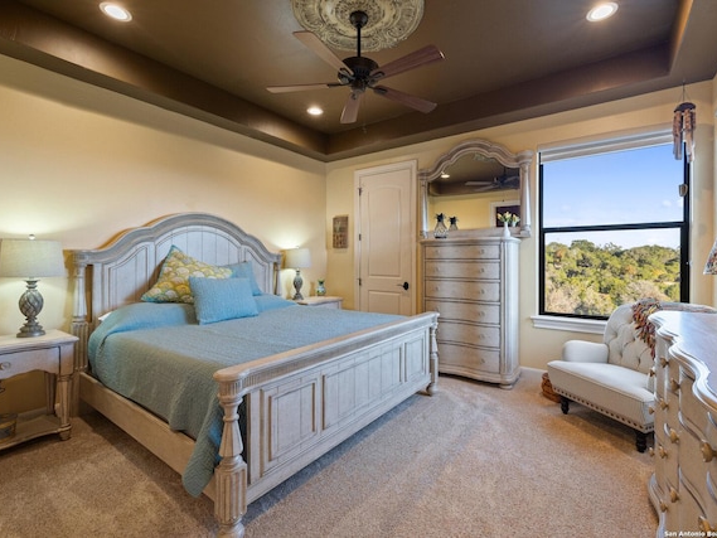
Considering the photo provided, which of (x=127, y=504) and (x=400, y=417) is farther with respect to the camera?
(x=400, y=417)

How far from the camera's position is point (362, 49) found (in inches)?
103

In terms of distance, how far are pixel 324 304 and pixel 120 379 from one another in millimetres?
2418

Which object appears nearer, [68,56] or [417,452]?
[417,452]

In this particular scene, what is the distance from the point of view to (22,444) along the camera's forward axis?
237cm

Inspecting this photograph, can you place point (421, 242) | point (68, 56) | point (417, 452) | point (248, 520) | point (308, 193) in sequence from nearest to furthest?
point (248, 520), point (417, 452), point (68, 56), point (421, 242), point (308, 193)

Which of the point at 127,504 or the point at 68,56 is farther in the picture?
the point at 68,56

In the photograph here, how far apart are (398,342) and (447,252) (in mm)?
1276

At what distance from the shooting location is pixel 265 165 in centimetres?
431

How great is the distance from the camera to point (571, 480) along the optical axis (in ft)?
6.23

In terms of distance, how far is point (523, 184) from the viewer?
11.5 feet

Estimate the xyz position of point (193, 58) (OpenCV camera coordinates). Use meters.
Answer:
(-1.40, -1.79, 3.03)

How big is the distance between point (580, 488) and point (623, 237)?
2.35 m

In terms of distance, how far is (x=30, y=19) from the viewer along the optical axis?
8.02ft

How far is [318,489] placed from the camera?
1887mm

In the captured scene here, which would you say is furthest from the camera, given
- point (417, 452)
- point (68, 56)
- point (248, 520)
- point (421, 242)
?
point (421, 242)

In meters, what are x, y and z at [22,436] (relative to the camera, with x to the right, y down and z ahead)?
(-2.14, 1.07, 2.31)

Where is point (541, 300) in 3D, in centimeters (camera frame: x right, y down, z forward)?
(189, 32, 355)

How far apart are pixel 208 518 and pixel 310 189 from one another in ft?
13.0

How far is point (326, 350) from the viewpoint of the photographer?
6.58 ft

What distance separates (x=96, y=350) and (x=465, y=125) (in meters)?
3.88

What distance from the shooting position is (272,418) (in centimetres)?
173

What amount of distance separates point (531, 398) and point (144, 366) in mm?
2954
